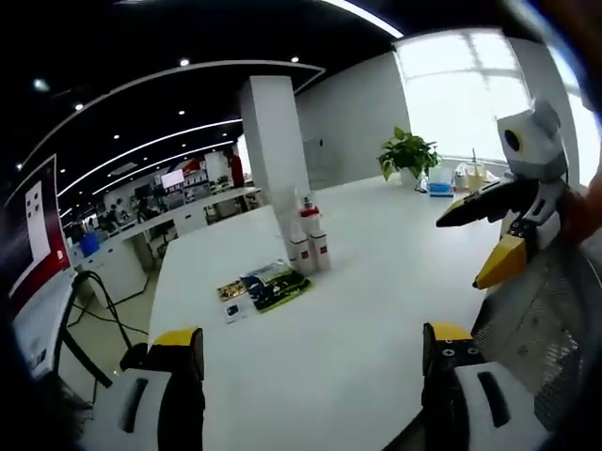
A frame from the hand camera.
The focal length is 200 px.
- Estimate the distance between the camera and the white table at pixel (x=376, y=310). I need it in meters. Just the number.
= 0.27
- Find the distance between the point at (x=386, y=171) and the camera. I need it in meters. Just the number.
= 1.13
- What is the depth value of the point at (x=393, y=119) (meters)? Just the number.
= 2.10
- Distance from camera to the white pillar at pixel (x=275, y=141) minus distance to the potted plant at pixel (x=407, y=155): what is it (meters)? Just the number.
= 1.59
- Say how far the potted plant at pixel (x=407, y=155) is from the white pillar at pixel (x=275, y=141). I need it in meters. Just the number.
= 2.11
